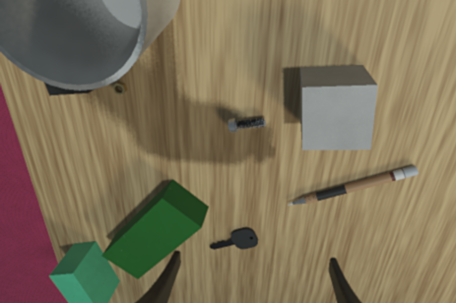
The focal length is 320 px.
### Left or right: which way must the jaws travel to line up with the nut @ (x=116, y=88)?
left

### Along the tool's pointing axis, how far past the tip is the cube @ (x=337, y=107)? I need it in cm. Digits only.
6.5

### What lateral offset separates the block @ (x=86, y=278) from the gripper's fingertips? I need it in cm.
18.4 left

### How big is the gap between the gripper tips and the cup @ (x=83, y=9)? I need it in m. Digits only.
0.201

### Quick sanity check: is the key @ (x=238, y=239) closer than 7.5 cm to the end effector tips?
No

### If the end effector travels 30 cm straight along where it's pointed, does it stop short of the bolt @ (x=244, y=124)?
No

